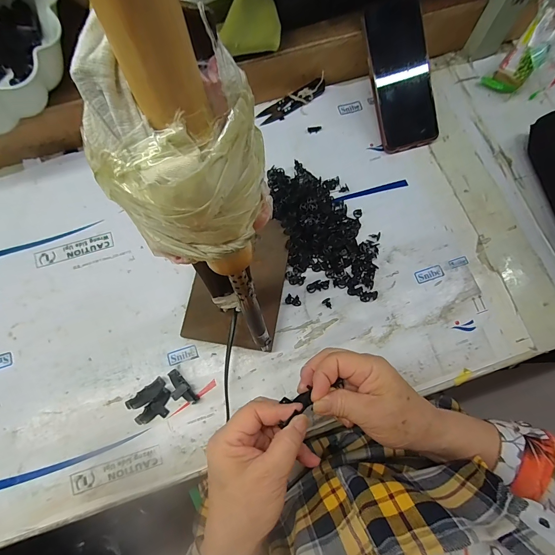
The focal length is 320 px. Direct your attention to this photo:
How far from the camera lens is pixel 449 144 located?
1.455 ft

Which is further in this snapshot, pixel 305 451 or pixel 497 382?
pixel 497 382

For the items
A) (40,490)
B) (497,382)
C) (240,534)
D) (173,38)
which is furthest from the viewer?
(497,382)

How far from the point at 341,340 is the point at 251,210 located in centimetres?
25.0

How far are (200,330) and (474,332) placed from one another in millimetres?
308

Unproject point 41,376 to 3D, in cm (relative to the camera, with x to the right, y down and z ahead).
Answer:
(-25.7, 11.0, 34.1)

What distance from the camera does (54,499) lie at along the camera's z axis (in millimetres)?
303

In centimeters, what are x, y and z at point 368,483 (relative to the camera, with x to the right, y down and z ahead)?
(7.0, 15.7, 22.7)

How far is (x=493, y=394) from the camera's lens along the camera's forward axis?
1165 millimetres

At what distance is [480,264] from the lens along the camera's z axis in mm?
376

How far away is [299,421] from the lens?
245 millimetres

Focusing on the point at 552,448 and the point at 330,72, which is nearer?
the point at 552,448

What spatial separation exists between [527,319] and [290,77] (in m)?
0.419

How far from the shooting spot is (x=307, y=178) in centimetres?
41.2

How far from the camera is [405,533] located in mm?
188

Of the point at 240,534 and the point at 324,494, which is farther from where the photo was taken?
the point at 324,494

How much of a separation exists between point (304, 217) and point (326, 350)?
0.166 metres

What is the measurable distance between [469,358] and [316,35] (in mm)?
430

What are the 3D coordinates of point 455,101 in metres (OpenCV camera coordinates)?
(0.252, -0.244, 0.469)

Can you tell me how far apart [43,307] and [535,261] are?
0.583m

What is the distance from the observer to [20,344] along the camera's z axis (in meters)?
0.353

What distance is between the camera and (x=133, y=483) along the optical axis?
1.003 ft

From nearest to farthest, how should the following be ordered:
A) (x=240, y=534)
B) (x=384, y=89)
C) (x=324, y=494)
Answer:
(x=240, y=534)
(x=324, y=494)
(x=384, y=89)
